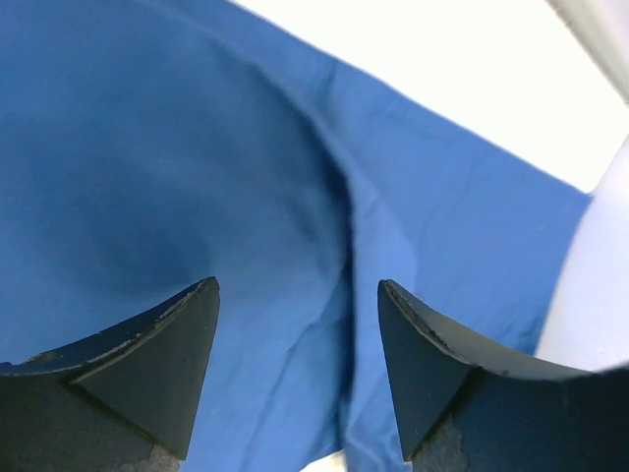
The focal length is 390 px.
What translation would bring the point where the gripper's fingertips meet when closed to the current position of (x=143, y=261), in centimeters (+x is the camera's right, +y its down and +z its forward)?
(-7.5, -0.7, 3.2)

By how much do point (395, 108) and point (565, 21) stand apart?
20.4 cm

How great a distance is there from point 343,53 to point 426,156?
111 millimetres

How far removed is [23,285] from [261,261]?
0.113 metres

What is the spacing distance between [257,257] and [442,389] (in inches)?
6.26

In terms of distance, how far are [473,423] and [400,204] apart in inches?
9.47

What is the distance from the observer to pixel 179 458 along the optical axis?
10.7 cm

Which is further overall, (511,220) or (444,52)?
(511,220)

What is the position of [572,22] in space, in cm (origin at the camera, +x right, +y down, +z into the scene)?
(22.0, -18.5, 32.3)

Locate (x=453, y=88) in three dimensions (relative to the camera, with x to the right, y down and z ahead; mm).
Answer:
(100, -107, 271)

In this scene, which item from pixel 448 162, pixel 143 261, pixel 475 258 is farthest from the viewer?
pixel 475 258

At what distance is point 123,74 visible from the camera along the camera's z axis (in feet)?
0.465

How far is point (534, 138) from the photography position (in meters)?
0.381

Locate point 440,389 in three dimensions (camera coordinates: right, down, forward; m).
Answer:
(0.026, 0.030, 0.077)

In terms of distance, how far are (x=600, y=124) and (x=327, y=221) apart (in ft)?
1.438

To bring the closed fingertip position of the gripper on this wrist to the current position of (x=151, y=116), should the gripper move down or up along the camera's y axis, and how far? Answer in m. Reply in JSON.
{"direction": "up", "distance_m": 0.067}

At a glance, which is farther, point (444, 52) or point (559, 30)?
point (559, 30)

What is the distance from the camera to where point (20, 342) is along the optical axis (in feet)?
0.564

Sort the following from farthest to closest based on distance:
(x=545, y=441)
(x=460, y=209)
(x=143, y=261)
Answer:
(x=460, y=209), (x=143, y=261), (x=545, y=441)

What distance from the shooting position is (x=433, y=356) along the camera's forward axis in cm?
8.1

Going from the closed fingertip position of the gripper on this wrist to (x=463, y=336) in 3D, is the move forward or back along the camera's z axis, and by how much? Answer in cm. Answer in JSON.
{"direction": "back", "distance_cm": 6.1}

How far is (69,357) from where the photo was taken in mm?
72

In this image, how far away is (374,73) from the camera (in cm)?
22.1

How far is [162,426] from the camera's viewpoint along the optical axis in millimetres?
94

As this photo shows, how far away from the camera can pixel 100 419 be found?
0.067 meters

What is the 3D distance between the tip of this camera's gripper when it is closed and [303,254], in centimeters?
9.3
